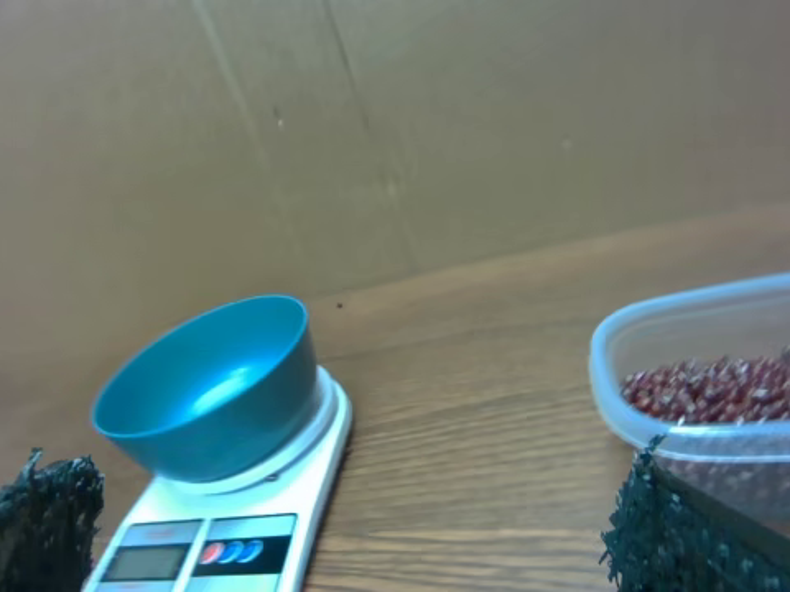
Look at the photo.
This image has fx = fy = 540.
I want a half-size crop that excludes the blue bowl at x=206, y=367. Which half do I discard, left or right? left
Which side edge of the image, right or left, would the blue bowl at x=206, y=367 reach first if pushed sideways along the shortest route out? left
